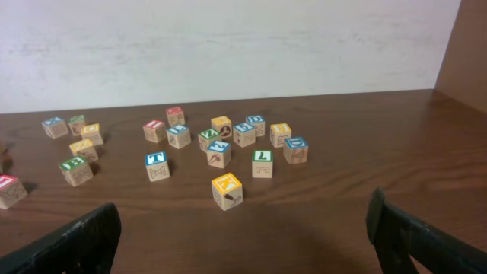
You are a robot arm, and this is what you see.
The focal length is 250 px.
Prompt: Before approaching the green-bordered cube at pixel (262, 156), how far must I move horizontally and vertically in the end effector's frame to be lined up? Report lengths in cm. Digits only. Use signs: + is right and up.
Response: (3.0, -10.5)

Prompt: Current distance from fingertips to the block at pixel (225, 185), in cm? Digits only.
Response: 21.9

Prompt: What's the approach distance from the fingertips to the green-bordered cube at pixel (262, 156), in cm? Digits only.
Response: 24.3

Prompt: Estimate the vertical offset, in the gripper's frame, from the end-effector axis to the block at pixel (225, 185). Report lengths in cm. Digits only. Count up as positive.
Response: -11.4

